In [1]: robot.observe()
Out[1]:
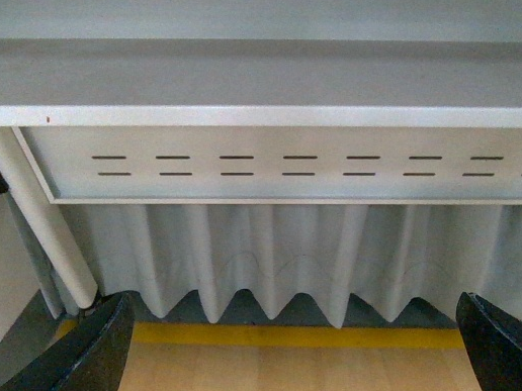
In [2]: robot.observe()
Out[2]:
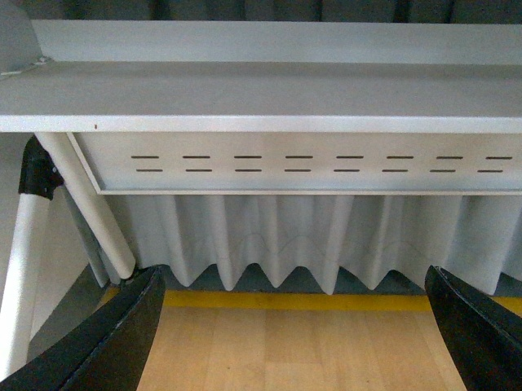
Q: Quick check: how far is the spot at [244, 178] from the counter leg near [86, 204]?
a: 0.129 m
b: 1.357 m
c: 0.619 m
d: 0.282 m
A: d
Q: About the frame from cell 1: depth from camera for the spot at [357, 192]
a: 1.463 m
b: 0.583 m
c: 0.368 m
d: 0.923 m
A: b
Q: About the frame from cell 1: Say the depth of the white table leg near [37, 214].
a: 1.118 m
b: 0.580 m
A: b
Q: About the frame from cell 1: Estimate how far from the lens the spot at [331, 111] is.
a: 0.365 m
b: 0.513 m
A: a
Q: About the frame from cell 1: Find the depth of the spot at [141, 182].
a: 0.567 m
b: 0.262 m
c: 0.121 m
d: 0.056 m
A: a
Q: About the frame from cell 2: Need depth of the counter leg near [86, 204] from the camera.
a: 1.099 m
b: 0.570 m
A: b
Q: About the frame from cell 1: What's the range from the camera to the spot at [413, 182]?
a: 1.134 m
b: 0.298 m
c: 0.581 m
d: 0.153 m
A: c
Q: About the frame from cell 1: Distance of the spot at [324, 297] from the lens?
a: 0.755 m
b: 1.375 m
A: a
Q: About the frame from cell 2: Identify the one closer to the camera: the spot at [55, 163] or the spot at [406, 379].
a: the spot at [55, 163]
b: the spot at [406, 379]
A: a
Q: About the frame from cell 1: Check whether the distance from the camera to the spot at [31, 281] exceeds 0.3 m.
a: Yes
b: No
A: a
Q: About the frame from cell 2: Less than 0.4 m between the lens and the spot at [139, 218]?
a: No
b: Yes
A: a
